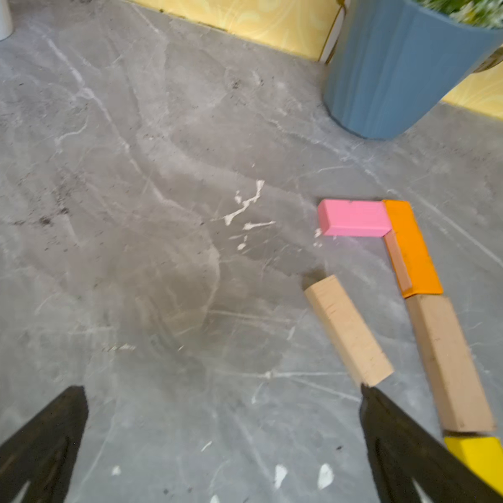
**Camera view: the orange block at (418, 280) left or right of the gripper?**
right

**If you want to line up with the yellow block at (479, 451), is it a left or a right move?**
right

**Robot, how far forward along the tool axis is the pink block at (359, 219) from your fingertips?**
6.8 inches

**how much to nudge the hand left or right for the pink block at (359, 219)**
5.0 inches to the right

